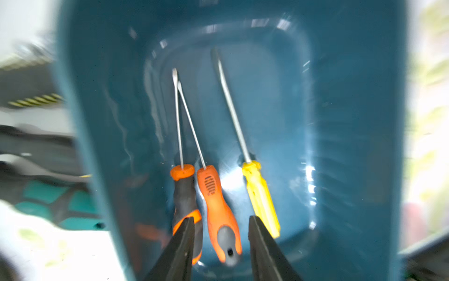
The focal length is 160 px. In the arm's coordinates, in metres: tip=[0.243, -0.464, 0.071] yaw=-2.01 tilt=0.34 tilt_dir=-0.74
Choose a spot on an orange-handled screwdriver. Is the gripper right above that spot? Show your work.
Orange-handled screwdriver: pixel (181, 173)
Spot straight below the gripper: (217, 193)
Error right in the picture ≈ -0.030 m
Error up in the picture ≈ 0.017 m
Picture right, in the arm's axes = (cos(yaw), sin(yaw)) = (cos(-2.01), sin(-2.01)) = (-0.425, -0.905)
Picture up, in the arm's axes = (-sin(yaw), cos(yaw)) = (0.905, -0.425)
Move = error right * picture right + error up * picture up = -0.030 * (-0.425, -0.905) + 0.017 * (0.905, -0.425) = (0.028, 0.020) m
New position = tip + move = (0.243, -0.464) + (0.028, 0.020) = (0.271, -0.444) m
Length of the move = sqrt(0.028^2 + 0.020^2) = 0.034 m
Lined up (within 0.02 m)? 0.034 >= 0.02, so no
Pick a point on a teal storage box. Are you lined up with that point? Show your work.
Teal storage box: pixel (314, 57)
Spot straight below the gripper: (217, 193)
Error right in the picture ≈ 0.083 m
Error up in the picture ≈ 0.106 m
Picture right, in the arm's axes = (cos(yaw), sin(yaw)) = (cos(-2.01), sin(-2.01)) = (-0.425, -0.905)
Picture up, in the arm's axes = (-sin(yaw), cos(yaw)) = (0.905, -0.425)
Move = error right * picture right + error up * picture up = 0.083 * (-0.425, -0.905) + 0.106 * (0.905, -0.425) = (0.061, -0.120) m
New position = tip + move = (0.243, -0.464) + (0.061, -0.120) = (0.304, -0.584) m
Length of the move = sqrt(0.061^2 + (-0.120)^2) = 0.135 m
Lined up (within 0.02 m)? 0.135 >= 0.02, so no
